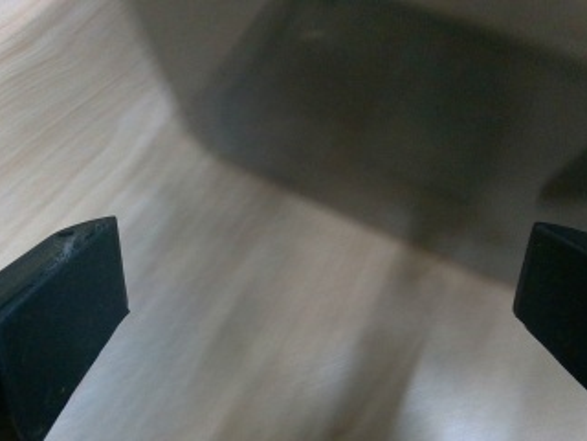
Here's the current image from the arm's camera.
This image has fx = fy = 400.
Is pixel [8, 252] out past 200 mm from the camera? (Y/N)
N.
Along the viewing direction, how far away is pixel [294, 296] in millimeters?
137
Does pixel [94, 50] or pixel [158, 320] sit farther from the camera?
pixel [94, 50]
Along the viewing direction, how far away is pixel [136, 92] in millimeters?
169
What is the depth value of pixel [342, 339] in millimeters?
132
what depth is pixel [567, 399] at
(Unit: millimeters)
129
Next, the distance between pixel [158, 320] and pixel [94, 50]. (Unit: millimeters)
128
